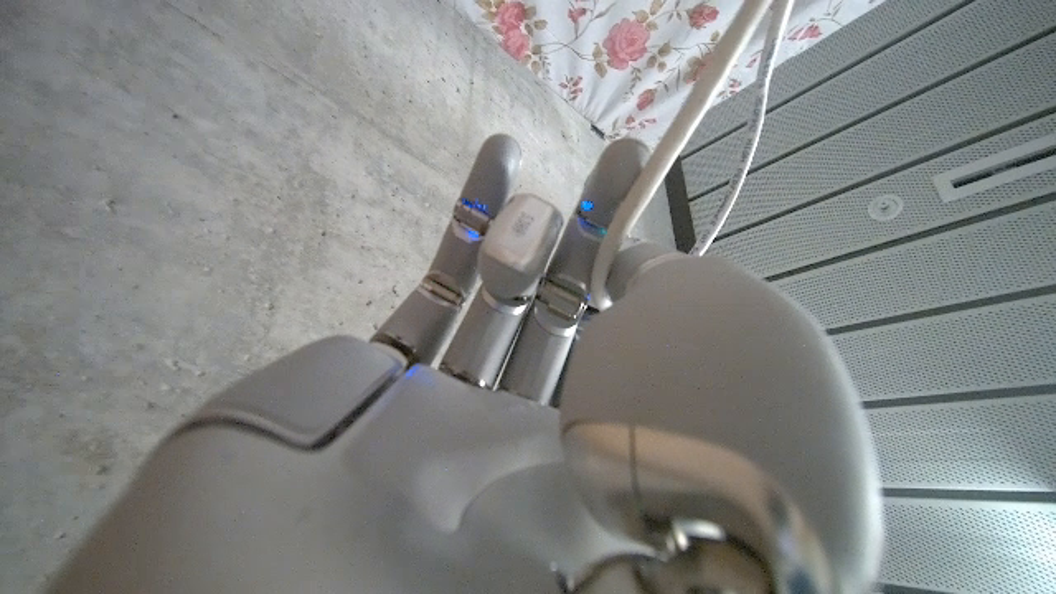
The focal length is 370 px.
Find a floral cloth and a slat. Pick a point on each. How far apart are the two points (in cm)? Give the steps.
Floral cloth: at (617, 51), depth ~ 65.8 cm
Slat: at (786, 183), depth ~ 124.5 cm
Gap in the image plane ~ 70.6 cm
Depth gap = 124.5 - 65.8 = 58.7 cm
Distance = sqrt(gap in the image plane**2 + depth gap**2) = sqrt(70.6**2 + 58.7**2) = 91.8 cm
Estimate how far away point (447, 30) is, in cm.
73.4
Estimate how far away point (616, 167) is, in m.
0.104
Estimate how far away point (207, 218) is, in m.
0.386
